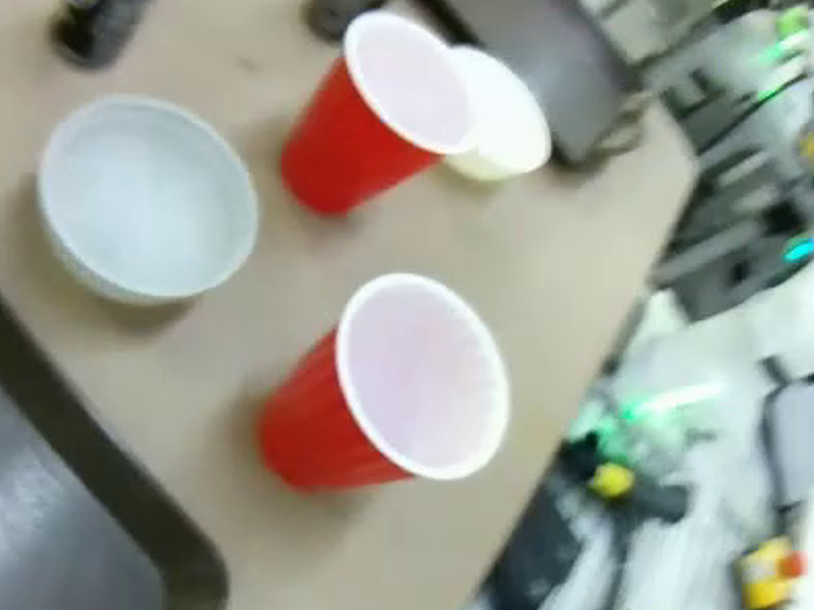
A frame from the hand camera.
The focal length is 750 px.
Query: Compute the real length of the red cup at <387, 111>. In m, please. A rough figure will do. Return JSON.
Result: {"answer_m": 0.12}
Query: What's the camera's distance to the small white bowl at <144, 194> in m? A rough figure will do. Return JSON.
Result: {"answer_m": 0.38}
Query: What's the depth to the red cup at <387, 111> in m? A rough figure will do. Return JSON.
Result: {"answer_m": 0.39}
